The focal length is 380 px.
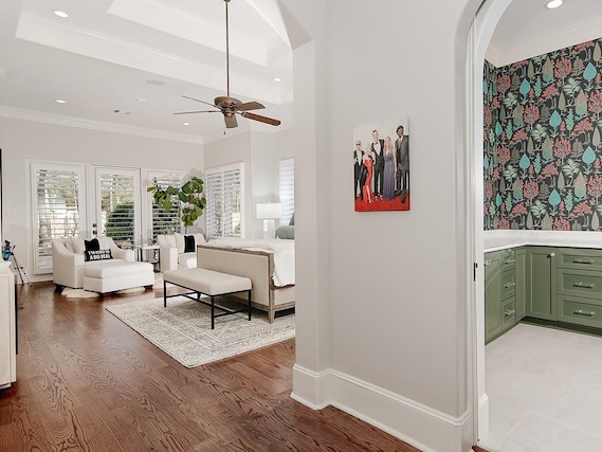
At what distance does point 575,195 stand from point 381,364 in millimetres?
3433

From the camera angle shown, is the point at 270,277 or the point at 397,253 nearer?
the point at 397,253

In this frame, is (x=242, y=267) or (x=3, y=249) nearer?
(x=242, y=267)

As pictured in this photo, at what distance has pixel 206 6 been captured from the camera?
3.95 m

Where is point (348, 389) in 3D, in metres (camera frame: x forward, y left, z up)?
(2.23, -0.28, -0.97)

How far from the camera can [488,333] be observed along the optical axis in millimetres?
3330

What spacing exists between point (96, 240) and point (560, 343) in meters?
6.65

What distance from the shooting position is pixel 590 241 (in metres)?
3.94

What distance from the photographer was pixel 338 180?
2.29 metres

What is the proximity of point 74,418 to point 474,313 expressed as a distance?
2285 mm

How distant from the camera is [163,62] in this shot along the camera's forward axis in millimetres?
4757

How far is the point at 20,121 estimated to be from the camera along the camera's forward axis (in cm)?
642

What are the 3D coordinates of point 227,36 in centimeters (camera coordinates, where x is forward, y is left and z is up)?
(420, 82, 213)

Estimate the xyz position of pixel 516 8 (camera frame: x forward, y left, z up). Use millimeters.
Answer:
(3609, -2051, 2063)

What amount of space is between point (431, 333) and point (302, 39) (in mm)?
1829

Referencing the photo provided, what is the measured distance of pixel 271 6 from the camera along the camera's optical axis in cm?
216

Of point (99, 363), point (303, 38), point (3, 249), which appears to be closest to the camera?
point (303, 38)

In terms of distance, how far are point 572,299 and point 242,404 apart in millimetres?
3367

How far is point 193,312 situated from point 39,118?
4985mm

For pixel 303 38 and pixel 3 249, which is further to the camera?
pixel 3 249

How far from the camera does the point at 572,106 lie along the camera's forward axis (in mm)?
4100

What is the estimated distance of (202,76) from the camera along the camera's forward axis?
514 cm

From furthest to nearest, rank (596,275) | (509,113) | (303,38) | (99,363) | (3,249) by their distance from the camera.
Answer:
(3,249) > (509,113) > (596,275) > (99,363) > (303,38)
